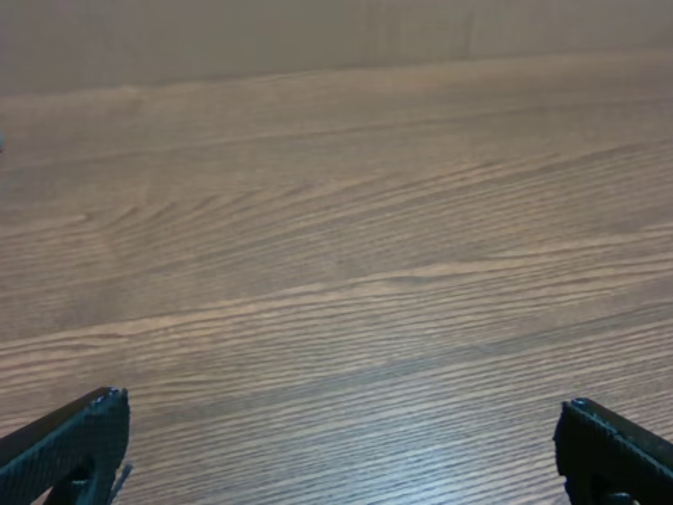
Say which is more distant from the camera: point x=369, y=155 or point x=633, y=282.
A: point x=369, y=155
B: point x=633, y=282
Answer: A
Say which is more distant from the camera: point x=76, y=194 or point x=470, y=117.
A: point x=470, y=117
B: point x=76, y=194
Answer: A
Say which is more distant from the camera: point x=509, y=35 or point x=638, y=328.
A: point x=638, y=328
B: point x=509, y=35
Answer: B
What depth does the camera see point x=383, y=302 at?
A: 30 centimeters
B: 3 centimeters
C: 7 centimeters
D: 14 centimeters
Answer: A
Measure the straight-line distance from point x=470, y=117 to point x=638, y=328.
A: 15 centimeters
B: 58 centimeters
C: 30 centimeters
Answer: C
